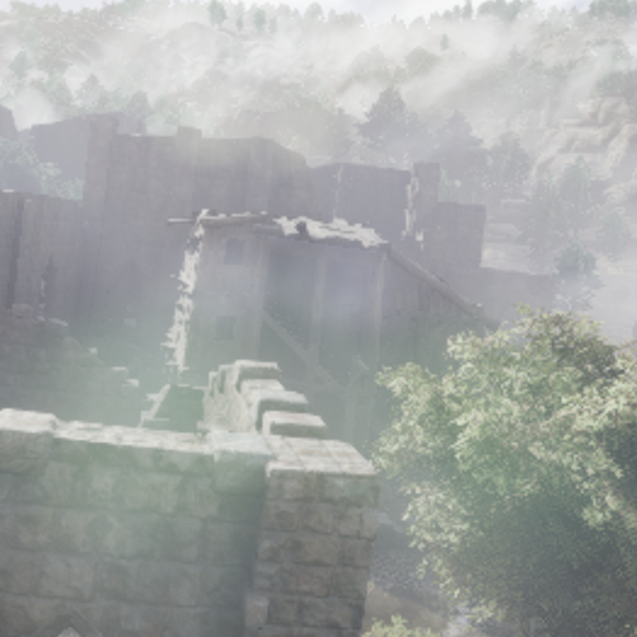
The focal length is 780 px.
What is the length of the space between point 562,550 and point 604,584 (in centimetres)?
116

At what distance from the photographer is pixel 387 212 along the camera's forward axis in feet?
173

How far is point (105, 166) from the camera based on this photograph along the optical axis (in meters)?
42.6

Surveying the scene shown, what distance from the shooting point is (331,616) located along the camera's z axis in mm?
9241

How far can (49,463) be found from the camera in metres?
8.63

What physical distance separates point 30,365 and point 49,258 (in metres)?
12.7

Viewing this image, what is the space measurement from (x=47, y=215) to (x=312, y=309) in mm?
15326

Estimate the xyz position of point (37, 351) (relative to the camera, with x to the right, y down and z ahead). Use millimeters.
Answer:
(-9783, 1018, 26836)

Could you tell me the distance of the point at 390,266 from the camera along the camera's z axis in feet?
105

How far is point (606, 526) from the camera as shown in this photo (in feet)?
45.0

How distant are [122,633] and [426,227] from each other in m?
40.3

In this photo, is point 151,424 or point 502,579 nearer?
point 502,579

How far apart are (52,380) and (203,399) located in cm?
1032

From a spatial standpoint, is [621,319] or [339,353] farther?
[621,319]

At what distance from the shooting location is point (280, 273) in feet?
102

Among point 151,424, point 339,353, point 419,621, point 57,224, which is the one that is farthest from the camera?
point 57,224

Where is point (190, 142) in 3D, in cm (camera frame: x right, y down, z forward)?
(-727, -1002, 4244)

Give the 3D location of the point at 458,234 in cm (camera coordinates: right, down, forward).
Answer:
(1002, -641, 5717)

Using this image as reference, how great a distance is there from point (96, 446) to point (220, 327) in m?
29.4

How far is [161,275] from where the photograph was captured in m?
43.3

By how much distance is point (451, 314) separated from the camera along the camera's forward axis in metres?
32.8

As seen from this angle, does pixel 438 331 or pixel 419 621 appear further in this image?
pixel 438 331

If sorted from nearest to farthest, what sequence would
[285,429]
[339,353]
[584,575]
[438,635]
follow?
[285,429]
[584,575]
[438,635]
[339,353]
